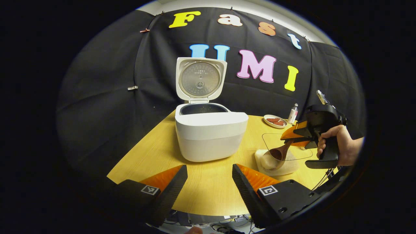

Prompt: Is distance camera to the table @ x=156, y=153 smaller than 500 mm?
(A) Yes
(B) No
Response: A

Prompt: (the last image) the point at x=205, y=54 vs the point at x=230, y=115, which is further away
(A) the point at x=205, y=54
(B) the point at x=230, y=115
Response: A

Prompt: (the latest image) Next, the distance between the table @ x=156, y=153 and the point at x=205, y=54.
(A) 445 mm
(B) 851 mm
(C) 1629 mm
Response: B

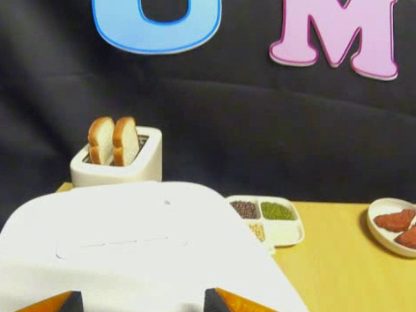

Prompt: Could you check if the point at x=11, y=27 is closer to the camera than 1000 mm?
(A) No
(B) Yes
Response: B

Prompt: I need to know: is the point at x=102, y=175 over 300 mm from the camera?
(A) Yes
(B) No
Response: A

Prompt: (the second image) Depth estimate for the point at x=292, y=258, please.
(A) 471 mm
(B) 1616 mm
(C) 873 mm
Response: A

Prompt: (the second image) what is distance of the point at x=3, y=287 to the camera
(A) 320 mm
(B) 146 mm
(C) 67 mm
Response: B

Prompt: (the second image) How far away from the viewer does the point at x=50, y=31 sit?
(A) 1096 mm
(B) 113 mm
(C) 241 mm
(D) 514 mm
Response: D

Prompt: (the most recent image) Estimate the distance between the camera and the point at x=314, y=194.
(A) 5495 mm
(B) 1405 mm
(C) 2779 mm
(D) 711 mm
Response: D

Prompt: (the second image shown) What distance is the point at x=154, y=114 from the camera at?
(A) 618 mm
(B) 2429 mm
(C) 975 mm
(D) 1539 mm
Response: A

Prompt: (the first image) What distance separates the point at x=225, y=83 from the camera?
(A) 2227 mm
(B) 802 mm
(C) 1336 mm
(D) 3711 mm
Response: B

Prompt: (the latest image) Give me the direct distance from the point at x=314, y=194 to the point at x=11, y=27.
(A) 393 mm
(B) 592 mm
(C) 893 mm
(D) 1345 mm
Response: C

